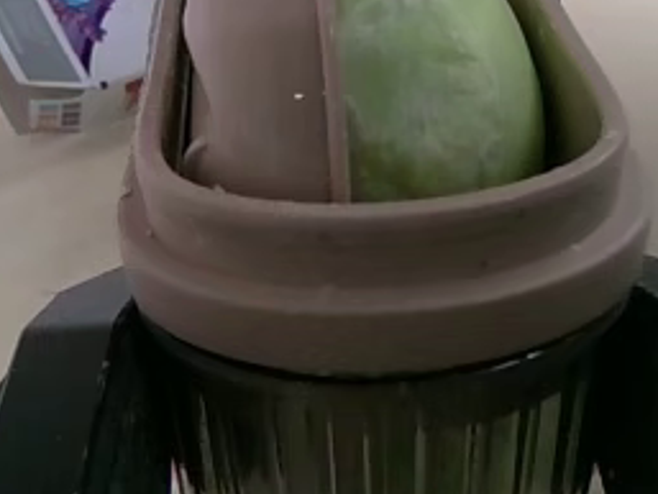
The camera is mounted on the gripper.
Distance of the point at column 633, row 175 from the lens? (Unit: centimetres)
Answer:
about 7.6 centimetres
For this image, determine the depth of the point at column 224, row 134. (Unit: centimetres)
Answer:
about 7.5 centimetres
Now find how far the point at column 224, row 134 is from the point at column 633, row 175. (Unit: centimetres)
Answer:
about 3.1 centimetres
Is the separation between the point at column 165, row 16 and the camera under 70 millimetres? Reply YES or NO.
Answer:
NO
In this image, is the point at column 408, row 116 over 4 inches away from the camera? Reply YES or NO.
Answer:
NO
